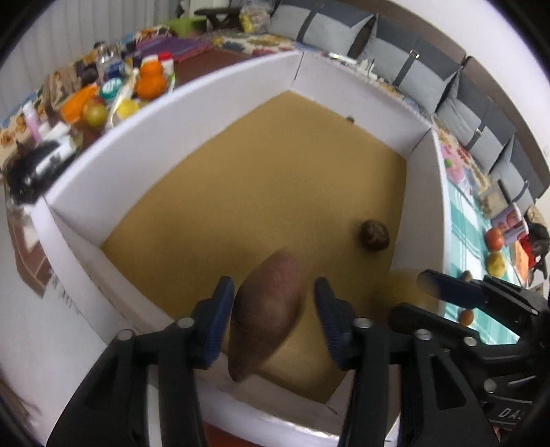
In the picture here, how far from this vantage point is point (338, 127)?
348 millimetres

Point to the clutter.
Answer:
(103, 96)

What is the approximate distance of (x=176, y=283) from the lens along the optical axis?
0.179 meters

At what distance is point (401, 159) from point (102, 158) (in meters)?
0.471

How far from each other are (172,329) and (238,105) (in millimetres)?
296

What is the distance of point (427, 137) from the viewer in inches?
11.19

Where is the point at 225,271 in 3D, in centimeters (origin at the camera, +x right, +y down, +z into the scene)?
(-4.4, 4.2, 19.6)

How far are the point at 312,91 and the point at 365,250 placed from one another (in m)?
0.331

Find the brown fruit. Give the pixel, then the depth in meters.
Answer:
[268, 309], 0.089 meters

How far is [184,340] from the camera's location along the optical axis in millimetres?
65

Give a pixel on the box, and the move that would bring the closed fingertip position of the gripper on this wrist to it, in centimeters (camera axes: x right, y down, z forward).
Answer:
(220, 113), offset (-6.8, -18.5, 11.7)

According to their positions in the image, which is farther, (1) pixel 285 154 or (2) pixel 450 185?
(2) pixel 450 185

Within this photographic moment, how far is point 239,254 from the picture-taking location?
206 millimetres

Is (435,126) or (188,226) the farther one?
(435,126)

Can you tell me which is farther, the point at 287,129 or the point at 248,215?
the point at 287,129

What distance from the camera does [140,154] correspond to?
0.168 m

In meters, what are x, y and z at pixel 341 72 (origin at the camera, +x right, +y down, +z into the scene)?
(0.129, -0.289, 0.304)

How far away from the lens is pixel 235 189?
0.782 feet

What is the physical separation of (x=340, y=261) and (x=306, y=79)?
35.9 centimetres

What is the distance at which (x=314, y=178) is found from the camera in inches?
10.73
